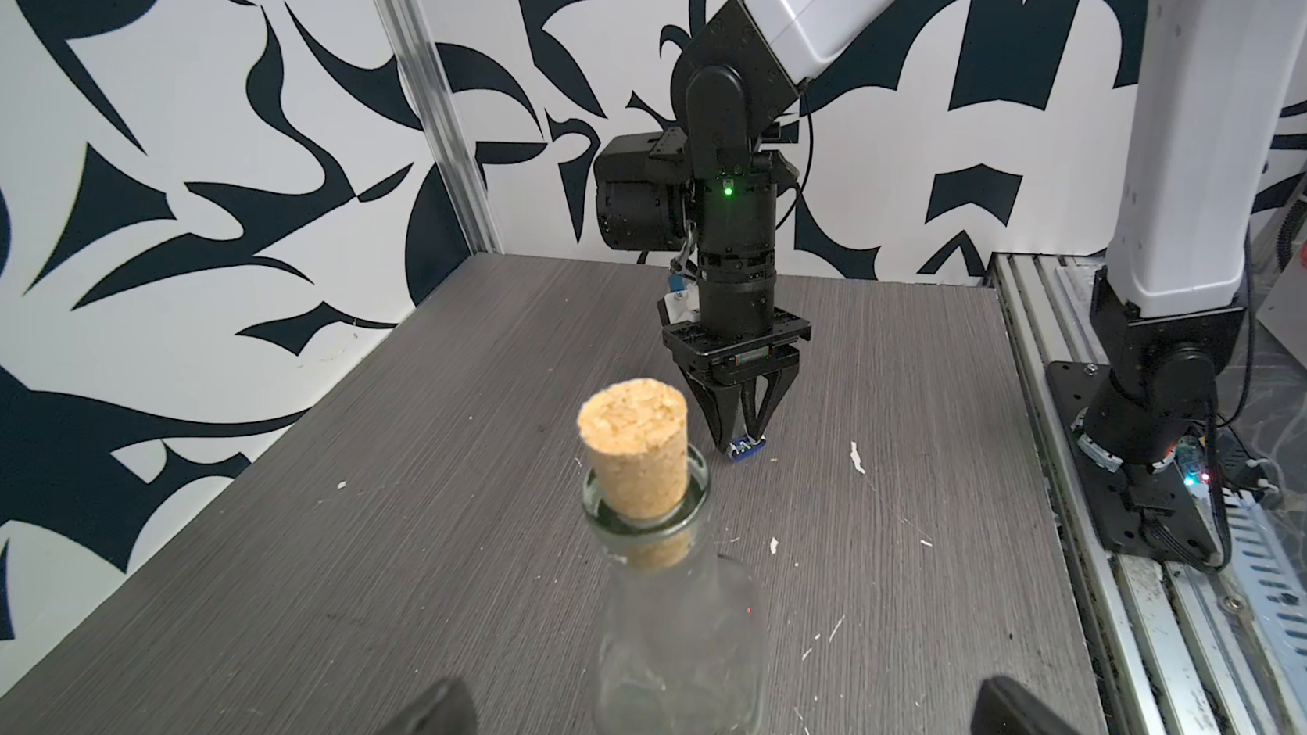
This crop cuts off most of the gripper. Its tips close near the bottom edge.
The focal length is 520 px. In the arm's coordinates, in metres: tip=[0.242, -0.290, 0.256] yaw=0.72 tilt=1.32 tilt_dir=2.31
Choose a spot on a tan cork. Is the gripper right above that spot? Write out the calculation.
Tan cork: pixel (636, 449)
Going straight down, the gripper lands: below the image
Error right in the image ≈ -0.012 m
Error up in the image ≈ 0.033 m
Image right, in the arm's axes = (cos(yaw), sin(yaw)) = (cos(0.72), sin(0.72)) = (0.752, 0.659)
Image up, in the arm's axes = (-sin(yaw), cos(yaw)) = (-0.659, 0.752)
Move = error right * image right + error up * image up = -0.012 * (0.752, 0.659) + 0.033 * (-0.659, 0.752) = (-0.031, 0.017) m
New position = tip + move = (0.242, -0.290) + (-0.031, 0.017) = (0.211, -0.273) m
Length of the move = sqrt((-0.031)^2 + 0.017^2) = 0.035 m
Lined up (within 0.02 m)? 0.035 >= 0.02, so no
